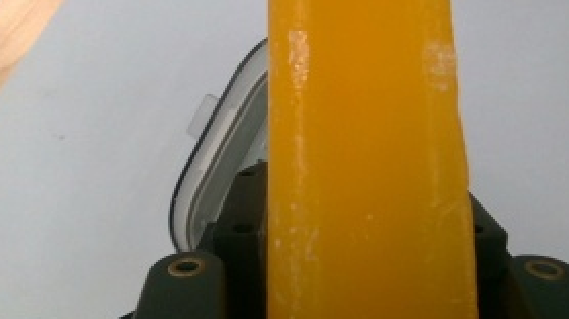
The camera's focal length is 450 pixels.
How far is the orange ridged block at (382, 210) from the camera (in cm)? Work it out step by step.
True size ≈ 3.4 cm
Edges: (269, 210), (469, 210)
Size in the image = 469 − 269 = 200 px
Depth = focal length × true size / size in the image = 450 × 3.4 / 200 = 7.7 cm
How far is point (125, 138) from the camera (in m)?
0.264
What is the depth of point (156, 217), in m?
0.253
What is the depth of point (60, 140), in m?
0.267
